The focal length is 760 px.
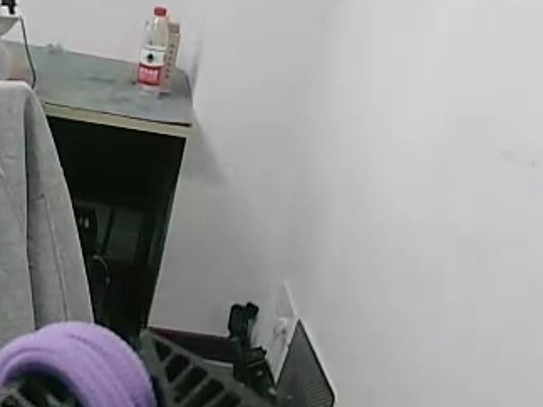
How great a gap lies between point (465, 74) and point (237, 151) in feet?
2.650

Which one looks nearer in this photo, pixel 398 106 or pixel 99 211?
pixel 398 106

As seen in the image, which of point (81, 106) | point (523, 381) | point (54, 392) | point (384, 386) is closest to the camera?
point (54, 392)

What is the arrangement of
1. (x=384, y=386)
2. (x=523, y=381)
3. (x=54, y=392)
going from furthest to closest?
(x=384, y=386) > (x=523, y=381) > (x=54, y=392)

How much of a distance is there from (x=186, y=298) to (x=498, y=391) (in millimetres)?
1159

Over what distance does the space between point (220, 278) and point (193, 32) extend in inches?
25.24

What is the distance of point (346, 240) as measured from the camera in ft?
4.762

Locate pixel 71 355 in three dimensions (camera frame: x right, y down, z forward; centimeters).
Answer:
(-3.0, 2.3, 11.0)

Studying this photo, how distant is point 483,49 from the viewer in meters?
1.098

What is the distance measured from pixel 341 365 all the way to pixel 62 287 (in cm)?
65.3

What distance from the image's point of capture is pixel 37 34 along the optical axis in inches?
77.31

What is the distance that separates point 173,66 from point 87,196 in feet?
1.434

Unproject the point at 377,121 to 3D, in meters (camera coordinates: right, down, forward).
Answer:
(0.189, -0.148, 1.405)

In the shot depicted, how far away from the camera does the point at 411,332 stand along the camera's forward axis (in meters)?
1.137

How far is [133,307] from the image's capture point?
207.2 centimetres

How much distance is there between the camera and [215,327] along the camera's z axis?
1.991 m

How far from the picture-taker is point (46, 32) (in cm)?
196.2

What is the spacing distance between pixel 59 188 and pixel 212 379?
0.757 meters

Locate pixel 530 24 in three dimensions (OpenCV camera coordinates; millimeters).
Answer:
(317, -222, 1000)

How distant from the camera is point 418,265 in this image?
3.808 ft

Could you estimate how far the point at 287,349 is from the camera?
163.9cm

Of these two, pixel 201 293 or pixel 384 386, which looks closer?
pixel 384 386
